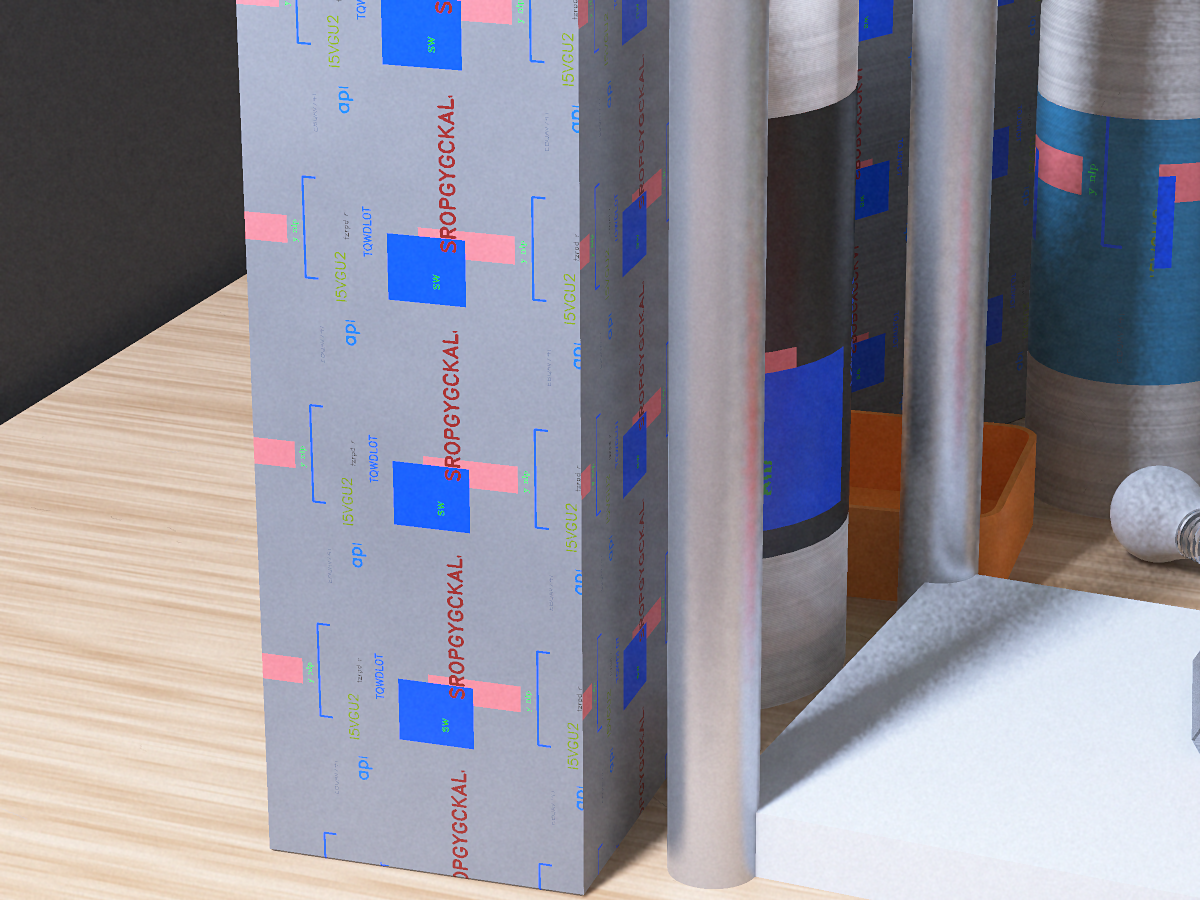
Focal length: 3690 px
(1) What distance separates the spot at pixel column 70, row 723 from the camera in inches?
Solution: about 35.4 inches
(2) i need the depth for the spot at pixel column 1084, row 62
In inches, please.
Solution: about 38.8 inches
(3) How far from the camera would you say the spot at pixel column 834, row 20 is in inches?
Solution: about 33.8 inches
(4) Next: depth of the spot at pixel column 13, row 352 minus depth of the spot at pixel column 905, row 747. In inches, please.
Solution: about 10.8 inches
(5) Measure the straight-line distance from the spot at pixel column 619, row 370 to the spot at pixel column 840, row 197. In inches, please.
Solution: about 4.2 inches
(6) Next, the distance between the spot at pixel column 905, row 747 and the spot at pixel column 1084, row 62. In inches, please.
Solution: about 9.0 inches
(7) Please give distance of the spot at pixel column 13, row 352 from the spot at pixel column 834, row 20. In inches, please.
Solution: about 14.1 inches
